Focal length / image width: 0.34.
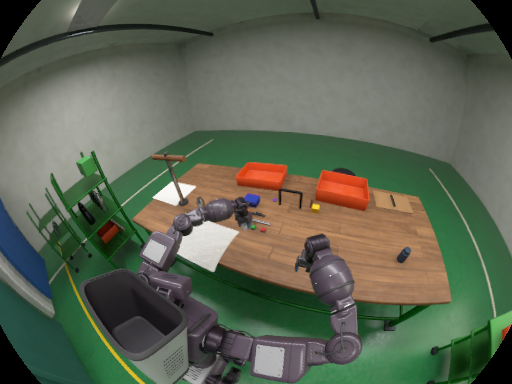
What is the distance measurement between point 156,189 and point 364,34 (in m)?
7.013

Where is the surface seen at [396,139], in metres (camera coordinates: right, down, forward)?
(4.624, -1.728, 4.223)

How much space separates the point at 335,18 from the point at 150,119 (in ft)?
22.607

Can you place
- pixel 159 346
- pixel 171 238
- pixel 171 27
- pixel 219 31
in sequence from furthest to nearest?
pixel 219 31 → pixel 171 27 → pixel 171 238 → pixel 159 346

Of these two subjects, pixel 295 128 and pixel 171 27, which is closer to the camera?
pixel 171 27

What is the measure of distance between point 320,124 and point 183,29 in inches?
207.59

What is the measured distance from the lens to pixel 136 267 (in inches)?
72.08

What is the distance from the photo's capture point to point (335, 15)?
2777 millimetres

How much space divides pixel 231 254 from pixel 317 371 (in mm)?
1328

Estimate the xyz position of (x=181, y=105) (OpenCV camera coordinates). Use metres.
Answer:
(-3.097, -3.596, 6.154)

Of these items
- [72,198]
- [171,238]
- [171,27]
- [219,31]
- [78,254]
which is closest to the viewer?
[171,238]

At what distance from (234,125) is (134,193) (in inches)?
177.04

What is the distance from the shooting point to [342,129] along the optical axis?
4935mm

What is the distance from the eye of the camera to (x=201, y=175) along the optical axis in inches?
81.39

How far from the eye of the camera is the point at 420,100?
310.0 cm

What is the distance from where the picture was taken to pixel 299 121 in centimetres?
539.3

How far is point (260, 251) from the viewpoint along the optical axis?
3.694ft

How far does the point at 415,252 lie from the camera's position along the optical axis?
2.852 ft

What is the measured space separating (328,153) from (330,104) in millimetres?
1896

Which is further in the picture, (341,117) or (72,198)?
(341,117)

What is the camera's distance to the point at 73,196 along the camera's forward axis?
119.1cm

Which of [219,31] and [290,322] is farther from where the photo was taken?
[219,31]

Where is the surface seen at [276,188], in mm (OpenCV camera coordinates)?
(195, -33, 1649)
